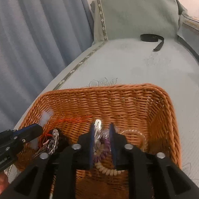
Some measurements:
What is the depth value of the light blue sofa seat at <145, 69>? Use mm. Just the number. 327
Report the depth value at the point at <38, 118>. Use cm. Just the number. 22.8
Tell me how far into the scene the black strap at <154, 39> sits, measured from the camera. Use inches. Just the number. 23.0
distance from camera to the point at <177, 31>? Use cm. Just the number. 52.5
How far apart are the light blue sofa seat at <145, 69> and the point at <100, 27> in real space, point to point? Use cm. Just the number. 72.1
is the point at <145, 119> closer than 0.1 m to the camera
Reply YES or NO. NO
